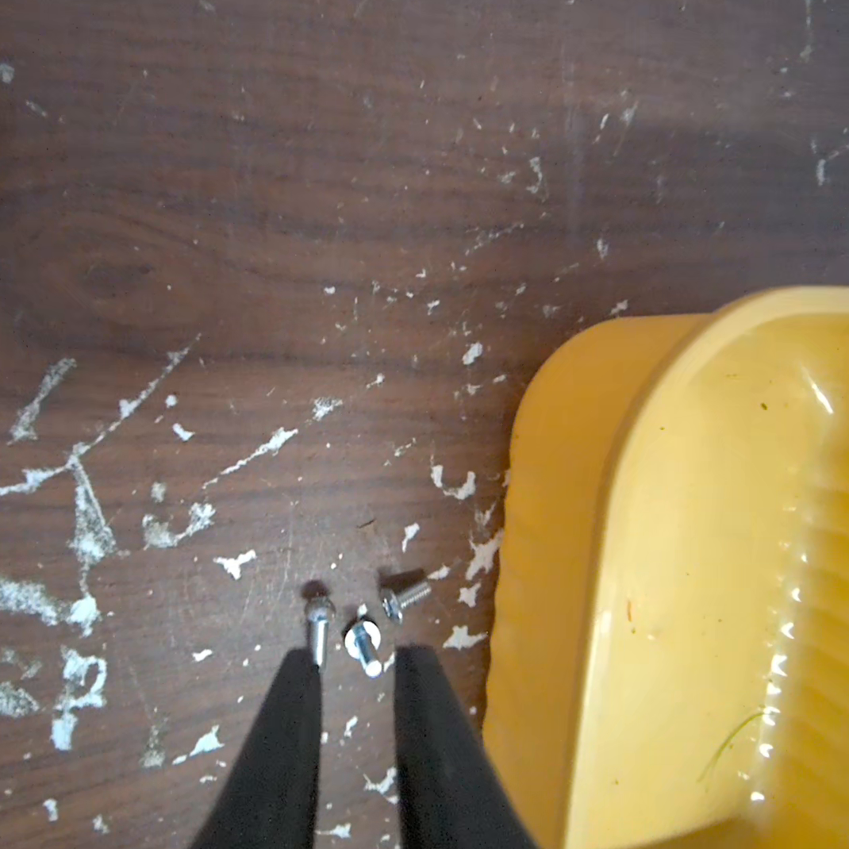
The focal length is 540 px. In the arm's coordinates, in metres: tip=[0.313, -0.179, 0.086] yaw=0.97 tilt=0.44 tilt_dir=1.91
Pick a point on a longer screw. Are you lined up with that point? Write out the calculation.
Longer screw: at (320, 608)
Where the gripper would land: (287, 516)
Gap right in the picture ≈ 0.010 m
Gap up in the picture ≈ -0.027 m
Picture right, in the arm's axes = (cos(yaw), sin(yaw)) = (cos(0.97), sin(0.97)) = (0.565, 0.825)
Picture up, in the arm's axes = (-sin(yaw), cos(yaw)) = (-0.825, 0.565)
Move = gap right * picture right + gap up * picture up = 0.010 * (0.565, 0.825) + (-0.027) * (-0.825, 0.565) = (0.028, -0.007) m
Target = tip + move = (0.313, -0.179) + (0.028, -0.007) = (0.341, -0.186) m
Distance to move = sqrt(0.028^2 + (-0.007)^2) = 0.029 m
Lined up (within 0.02 m)? 0.029 >= 0.02, so no
